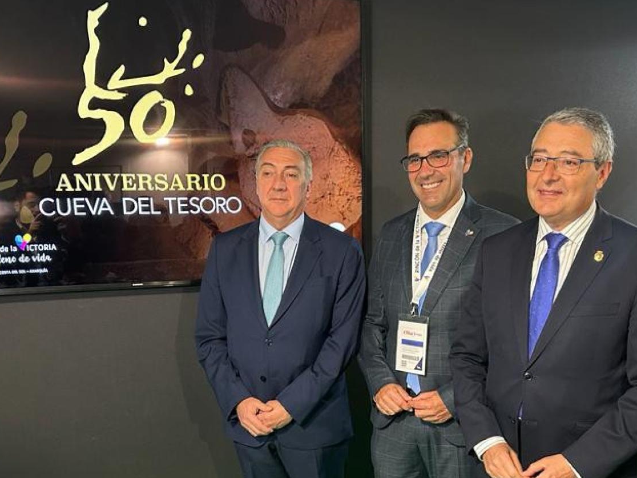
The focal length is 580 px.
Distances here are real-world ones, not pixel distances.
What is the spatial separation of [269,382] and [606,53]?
2443mm

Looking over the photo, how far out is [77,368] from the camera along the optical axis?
264 cm

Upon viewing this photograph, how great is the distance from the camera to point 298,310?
208 cm

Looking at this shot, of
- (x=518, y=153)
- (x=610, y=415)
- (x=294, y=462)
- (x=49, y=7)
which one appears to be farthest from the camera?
(x=518, y=153)

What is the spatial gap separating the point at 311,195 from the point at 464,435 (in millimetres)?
1354

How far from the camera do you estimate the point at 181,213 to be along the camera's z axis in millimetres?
2624

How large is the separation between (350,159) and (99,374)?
1.48m

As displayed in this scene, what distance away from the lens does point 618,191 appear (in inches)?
120

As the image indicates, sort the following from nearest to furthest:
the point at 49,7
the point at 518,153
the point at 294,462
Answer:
the point at 294,462 → the point at 49,7 → the point at 518,153

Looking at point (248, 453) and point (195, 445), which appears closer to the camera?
point (248, 453)

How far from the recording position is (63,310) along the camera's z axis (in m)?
2.61

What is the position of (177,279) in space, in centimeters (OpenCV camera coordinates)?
(-62, 18, 265)

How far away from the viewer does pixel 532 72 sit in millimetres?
2912

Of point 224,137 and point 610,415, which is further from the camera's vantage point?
point 224,137

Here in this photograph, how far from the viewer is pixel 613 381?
1573 millimetres

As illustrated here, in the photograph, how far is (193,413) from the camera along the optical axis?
2.74 metres

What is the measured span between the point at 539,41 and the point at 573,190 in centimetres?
161

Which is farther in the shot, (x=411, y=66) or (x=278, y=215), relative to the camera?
(x=411, y=66)

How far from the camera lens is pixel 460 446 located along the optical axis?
6.15ft

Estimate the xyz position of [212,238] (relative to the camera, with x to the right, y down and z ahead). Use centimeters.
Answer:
(-47, 0, 266)

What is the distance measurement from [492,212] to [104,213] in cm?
161

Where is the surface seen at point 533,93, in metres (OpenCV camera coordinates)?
(1.11, -0.75, 2.92)

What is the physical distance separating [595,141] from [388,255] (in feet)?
2.67
